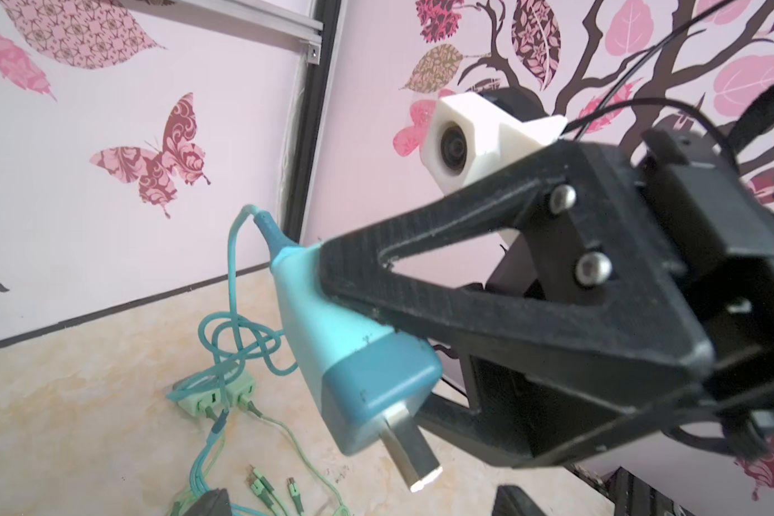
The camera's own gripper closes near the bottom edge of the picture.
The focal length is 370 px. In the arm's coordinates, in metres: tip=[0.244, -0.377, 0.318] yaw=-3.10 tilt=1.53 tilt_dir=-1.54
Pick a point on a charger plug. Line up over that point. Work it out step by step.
Charger plug: at (351, 355)
Spot straight below the gripper: (355, 512)
Error right in the image ≈ -0.011 m
Error up in the image ≈ 0.010 m
Image right, in the arm's axes = (cos(yaw), sin(yaw)) = (cos(-3.10), sin(-3.10)) = (-0.999, -0.042)
Image up, in the arm's axes = (-sin(yaw), cos(yaw)) = (0.042, -0.999)
Move = error right * image right + error up * image up = -0.011 * (-0.999, -0.042) + 0.010 * (0.042, -0.999) = (0.011, -0.010) m
New position = tip + move = (0.244, -0.377) + (0.011, -0.010) = (0.255, -0.387) m
Length of the move = sqrt(0.011^2 + (-0.010)^2) = 0.015 m
Lined up to begin with (within 0.02 m)? 0.015 < 0.02, so yes
